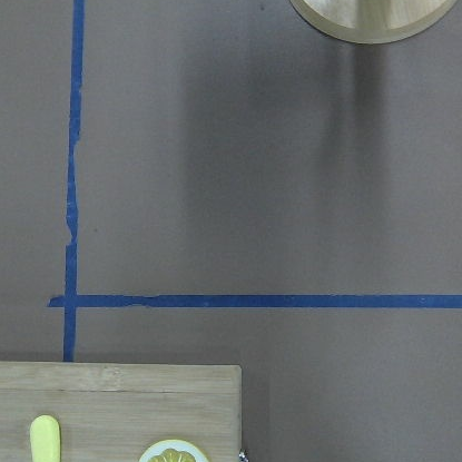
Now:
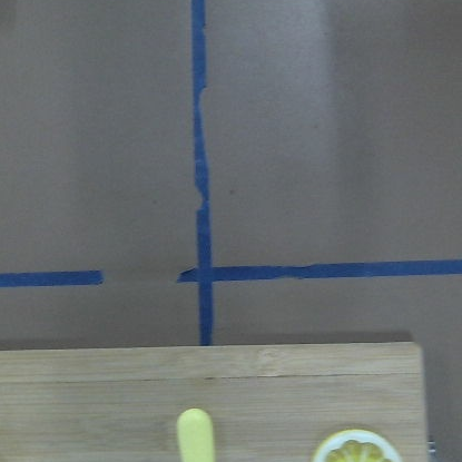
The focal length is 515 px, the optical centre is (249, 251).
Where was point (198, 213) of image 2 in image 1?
[67, 248]
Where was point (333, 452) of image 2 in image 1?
[155, 458]
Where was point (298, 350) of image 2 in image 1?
[136, 369]
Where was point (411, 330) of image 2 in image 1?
[240, 353]
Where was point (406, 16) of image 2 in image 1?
[248, 82]
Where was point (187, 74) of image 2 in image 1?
[64, 129]
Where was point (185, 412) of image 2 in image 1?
[38, 418]
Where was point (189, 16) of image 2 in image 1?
[68, 80]
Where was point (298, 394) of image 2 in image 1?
[133, 407]
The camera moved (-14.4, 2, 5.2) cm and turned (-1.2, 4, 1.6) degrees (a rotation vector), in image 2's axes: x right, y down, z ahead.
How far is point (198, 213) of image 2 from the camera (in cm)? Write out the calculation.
Same point in image 1: (67, 248)
Lens distortion: small
Corrected for the turn = (67, 248) rotated by (1.2, -4, -1.6) degrees = (25, 243)
Parallax in x = 25 - 198 = -173 px
Pixels from centre = 25 - 249 = -224 px
Depth = (focal length * move right - pixels from centre * move ahead) / parallax = (515 * (-14.4) - (-224) * 5.2) / (-173) = (-7416 - (-1164.8)) / (-173) = -6251.2 / (-173) = 36.1 cm
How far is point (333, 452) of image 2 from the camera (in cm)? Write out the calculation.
Same point in image 1: (155, 458)
Lens distortion: small
Corrected for the turn = (155, 458) rotated by (1.2, -4, -1.6) degrees = (124, 452)
Parallax in x = 124 - 333 = -209 px
Pixels from centre = 124 - 249 = -125 px
Depth = (focal length * move right - pixels from centre * move ahead) / parallax = (515 * (-14.4) - (-125) * 5.2) / (-209) = (-7416 - (-650)) / (-209) = -6766 / (-209) = 32.4 cm
